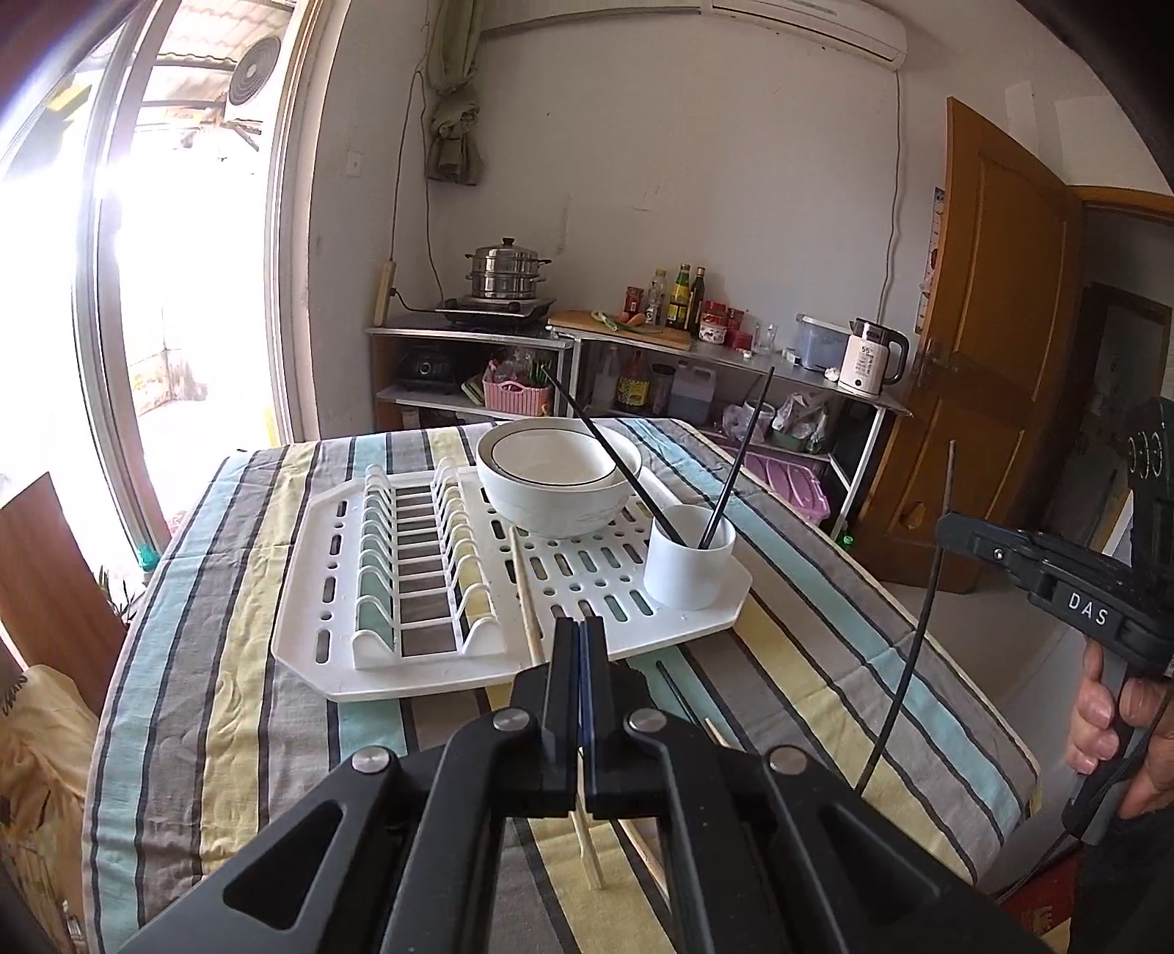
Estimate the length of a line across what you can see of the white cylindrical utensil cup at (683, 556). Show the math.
Physical size: about 6.4 cm
Endpoints: (649, 549), (727, 565)
Size in pixels = sqrt((727 - 649)^2 + (565 - 549)^2) = 80 px
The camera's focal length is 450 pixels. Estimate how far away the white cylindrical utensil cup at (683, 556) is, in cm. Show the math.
Depth = focal length * physical size / size in pixels = 450 * 6.4 / 80 = 36.0 cm
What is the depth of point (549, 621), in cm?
34.0
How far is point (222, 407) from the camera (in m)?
1.46
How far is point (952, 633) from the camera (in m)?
1.35
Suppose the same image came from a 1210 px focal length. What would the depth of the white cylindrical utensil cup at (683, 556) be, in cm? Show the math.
Depth = focal length * physical size / size in pixels = 1210 * 6.4 / 80 = 96.8 cm
